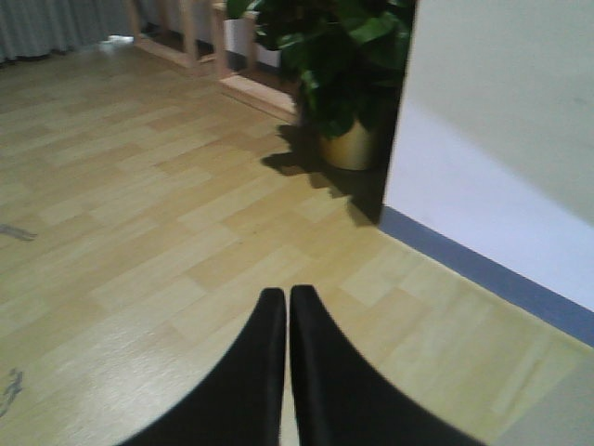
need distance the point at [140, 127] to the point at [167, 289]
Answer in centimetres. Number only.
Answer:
112.9
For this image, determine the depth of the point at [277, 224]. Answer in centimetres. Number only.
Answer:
164.0
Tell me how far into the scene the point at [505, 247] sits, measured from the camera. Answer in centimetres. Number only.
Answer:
131.0
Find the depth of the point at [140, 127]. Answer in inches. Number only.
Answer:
87.9
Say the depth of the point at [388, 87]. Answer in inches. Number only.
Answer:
64.4
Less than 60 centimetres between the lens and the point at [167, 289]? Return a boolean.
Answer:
False
